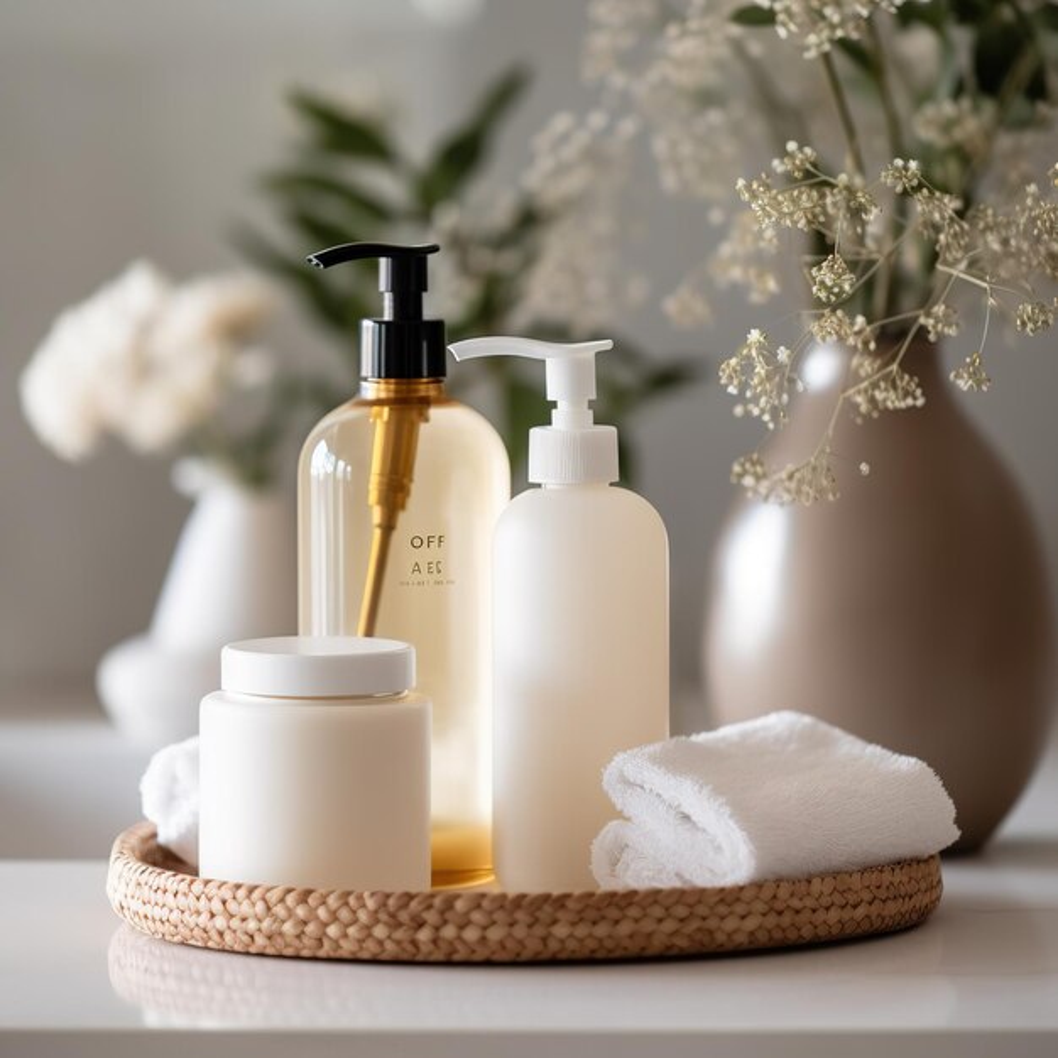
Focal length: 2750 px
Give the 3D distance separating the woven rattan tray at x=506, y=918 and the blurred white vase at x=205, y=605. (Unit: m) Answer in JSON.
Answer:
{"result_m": 0.677}
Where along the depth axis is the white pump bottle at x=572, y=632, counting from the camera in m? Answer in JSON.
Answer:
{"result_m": 0.962}
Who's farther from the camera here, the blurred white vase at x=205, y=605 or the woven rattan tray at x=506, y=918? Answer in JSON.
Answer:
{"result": "blurred white vase"}
